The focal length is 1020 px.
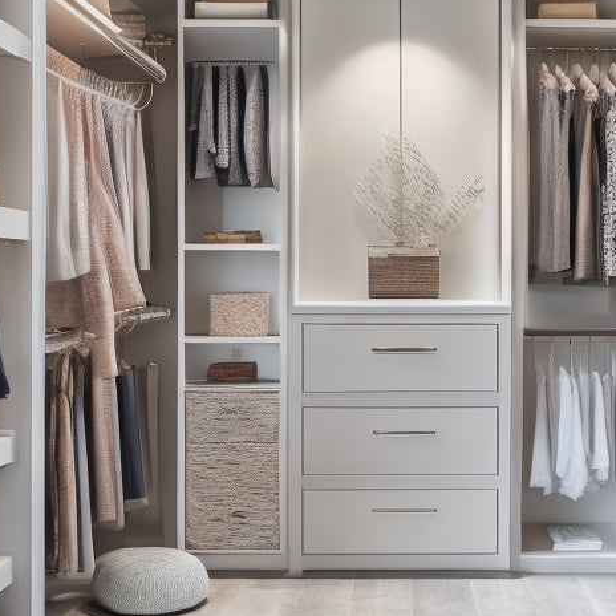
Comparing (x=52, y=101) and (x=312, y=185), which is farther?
(x=312, y=185)

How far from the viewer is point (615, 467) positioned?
3995 mm

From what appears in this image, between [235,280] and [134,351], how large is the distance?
51 cm

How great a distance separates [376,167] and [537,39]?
2.84 ft

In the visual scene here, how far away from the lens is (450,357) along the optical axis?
3854 mm

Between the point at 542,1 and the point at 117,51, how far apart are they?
5.53ft

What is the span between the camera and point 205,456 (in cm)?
395

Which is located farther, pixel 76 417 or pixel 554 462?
pixel 554 462

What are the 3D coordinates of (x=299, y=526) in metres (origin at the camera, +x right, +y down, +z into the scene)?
(-0.03, 0.83, 3.91)

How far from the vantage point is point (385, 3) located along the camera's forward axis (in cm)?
400

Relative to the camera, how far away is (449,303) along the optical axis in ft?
12.6

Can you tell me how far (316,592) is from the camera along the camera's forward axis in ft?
12.1

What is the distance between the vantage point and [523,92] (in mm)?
3898

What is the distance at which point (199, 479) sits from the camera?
3952mm

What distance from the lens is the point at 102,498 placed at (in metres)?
3.42

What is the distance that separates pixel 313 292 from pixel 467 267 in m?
0.62

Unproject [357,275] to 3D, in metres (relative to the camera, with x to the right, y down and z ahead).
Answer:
(0.20, -0.13, 4.08)

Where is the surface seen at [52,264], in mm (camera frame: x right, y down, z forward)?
(-745, -127, 3062)

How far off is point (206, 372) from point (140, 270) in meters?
0.50

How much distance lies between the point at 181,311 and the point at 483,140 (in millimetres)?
1362
